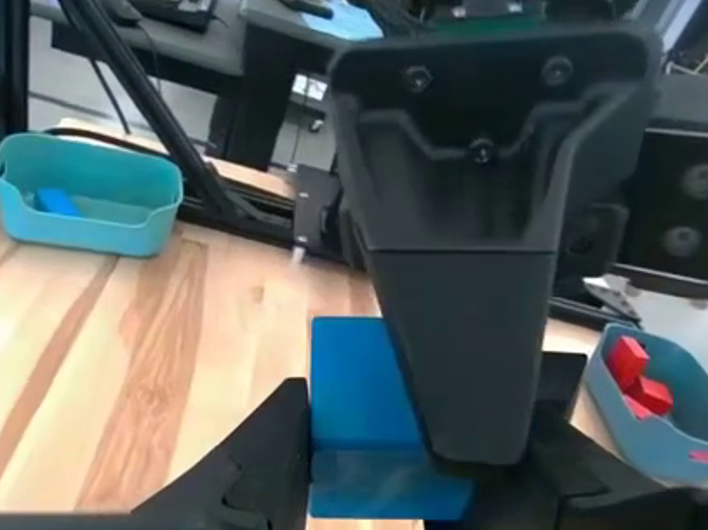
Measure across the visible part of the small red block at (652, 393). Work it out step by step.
Real span ≈ 4.2 cm
Endpoints: (636, 382), (672, 408)
Span in pixels = √((672 - 636)² + (408 - 382)²) = 44 px
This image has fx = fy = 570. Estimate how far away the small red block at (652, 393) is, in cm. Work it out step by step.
Depth = focal length × real span / span in pixels = 570 × 4.2 / 44 = 54.4 cm
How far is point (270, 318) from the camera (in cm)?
51.3
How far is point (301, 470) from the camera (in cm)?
9.0
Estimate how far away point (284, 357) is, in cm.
47.7
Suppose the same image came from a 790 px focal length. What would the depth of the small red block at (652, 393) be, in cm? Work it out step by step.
Depth = focal length × real span / span in pixels = 790 × 4.2 / 44 = 75.4 cm
